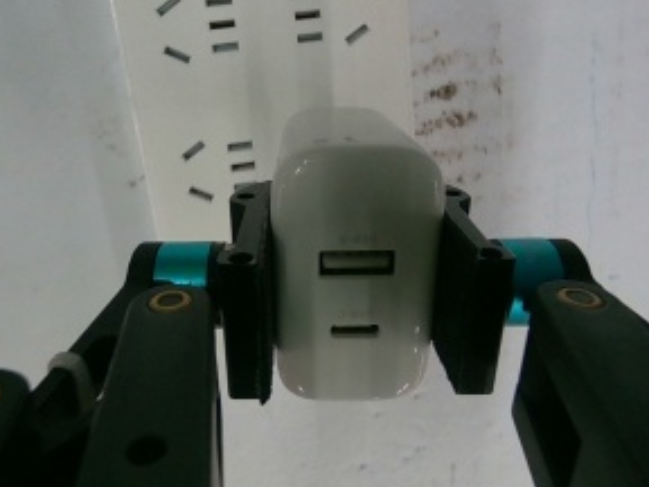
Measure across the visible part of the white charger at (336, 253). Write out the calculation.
True size ≈ 3.0 cm
Edges: (276, 253), (436, 253)
Size in pixels = 436 - 276 = 160 px
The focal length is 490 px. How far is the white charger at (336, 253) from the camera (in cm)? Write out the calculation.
Depth = focal length · true size / size in pixels = 490 · 3.0 / 160 = 9.2 cm
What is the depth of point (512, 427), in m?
0.228
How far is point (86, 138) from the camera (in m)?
0.175
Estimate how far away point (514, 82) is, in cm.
18.6
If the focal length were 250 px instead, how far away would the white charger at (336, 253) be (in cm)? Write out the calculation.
Depth = focal length · true size / size in pixels = 250 · 3.0 / 160 = 4.7 cm
